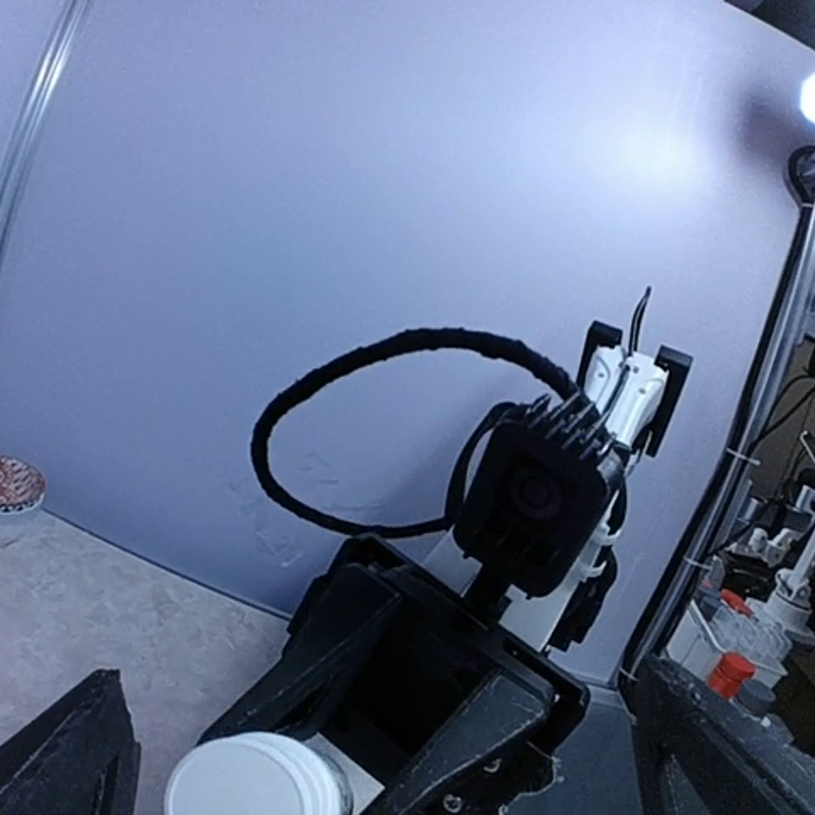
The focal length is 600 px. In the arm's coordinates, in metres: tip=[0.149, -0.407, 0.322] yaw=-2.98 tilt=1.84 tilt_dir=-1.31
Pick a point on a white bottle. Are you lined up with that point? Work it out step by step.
White bottle: pixel (250, 773)
Spot straight below the gripper: (344, 792)
Error right in the image ≈ -0.018 m
Error up in the image ≈ -0.004 m
Image right, in the arm's axes = (cos(yaw), sin(yaw)) = (cos(-2.98), sin(-2.98)) = (-0.987, -0.161)
Image up, in the arm's axes = (-sin(yaw), cos(yaw)) = (0.161, -0.987)
Move = error right × image right + error up × image up = -0.018 × (-0.987, -0.161) + (-0.004) × (0.161, -0.987) = (0.017, 0.007) m
Goal = tip + move = (0.149, -0.407) + (0.017, 0.007) = (0.166, -0.400) m
Distance to move = √(0.017² + 0.007²) = 0.018 m
Lined up (within 0.02 m)? 0.018 < 0.02, so yes
